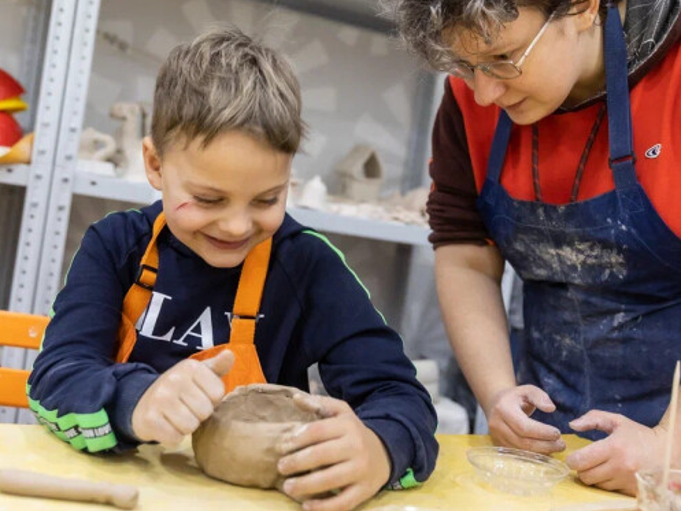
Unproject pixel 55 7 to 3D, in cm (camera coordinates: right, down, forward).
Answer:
(-62, -54, 189)

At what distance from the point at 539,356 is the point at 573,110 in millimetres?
402

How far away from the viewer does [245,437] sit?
0.80 m

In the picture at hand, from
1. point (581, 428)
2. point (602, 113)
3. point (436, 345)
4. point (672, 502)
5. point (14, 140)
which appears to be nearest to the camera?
point (672, 502)

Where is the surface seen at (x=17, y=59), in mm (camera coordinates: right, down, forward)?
(-881, -534, 2354)

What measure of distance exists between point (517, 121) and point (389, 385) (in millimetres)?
391

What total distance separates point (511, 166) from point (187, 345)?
0.54m

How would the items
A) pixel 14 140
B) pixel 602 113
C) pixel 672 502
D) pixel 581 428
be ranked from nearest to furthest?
pixel 672 502 < pixel 581 428 < pixel 602 113 < pixel 14 140

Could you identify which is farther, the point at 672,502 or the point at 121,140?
the point at 121,140

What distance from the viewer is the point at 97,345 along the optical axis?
1006 mm

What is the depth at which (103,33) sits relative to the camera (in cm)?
244

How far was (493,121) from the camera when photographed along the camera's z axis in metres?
1.29

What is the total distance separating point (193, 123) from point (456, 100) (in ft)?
1.62

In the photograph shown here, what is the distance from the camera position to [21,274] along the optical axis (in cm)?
189

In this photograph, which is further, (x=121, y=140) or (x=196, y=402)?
(x=121, y=140)

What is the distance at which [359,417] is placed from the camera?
3.07 ft

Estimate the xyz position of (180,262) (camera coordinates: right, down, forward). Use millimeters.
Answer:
(-207, 9, 1121)

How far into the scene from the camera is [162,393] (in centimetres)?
82

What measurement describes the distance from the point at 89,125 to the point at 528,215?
1.58 meters

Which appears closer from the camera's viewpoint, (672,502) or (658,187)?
(672,502)

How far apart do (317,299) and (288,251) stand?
73 millimetres

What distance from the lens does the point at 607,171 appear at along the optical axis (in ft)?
3.87

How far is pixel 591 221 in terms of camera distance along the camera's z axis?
1.19 m
